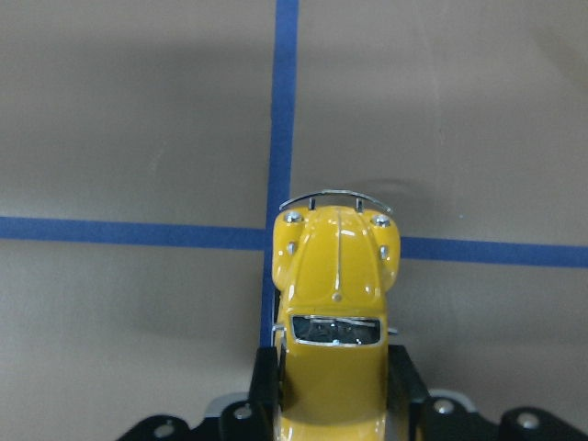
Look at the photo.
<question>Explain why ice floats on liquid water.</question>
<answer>Ice floats because it is less dense than liquid water.</answer>
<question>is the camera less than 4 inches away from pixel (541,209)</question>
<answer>No.</answer>
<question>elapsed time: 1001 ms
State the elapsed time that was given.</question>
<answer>1001 ms</answer>
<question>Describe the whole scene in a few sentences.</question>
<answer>A yellow toy car with a silver front bumper is held between the black jaws of a gripper at the bottom of the view. Beneath it is a plain greyish surface marked with two blue lines that cross near the front of the car.</answer>
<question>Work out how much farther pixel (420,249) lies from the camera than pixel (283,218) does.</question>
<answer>By about 1.5 inches.</answer>
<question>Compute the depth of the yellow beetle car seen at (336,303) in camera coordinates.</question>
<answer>The depth is 5.6 inches.</answer>
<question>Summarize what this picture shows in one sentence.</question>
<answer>A gripper holds a yellow toy car over a grey surface with crossing blue lines.</answer>
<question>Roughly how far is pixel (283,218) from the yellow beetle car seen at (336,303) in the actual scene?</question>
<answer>It comes to 1.5 inches.</answer>
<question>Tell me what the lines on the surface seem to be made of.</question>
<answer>Blue adhesive tape</answer>
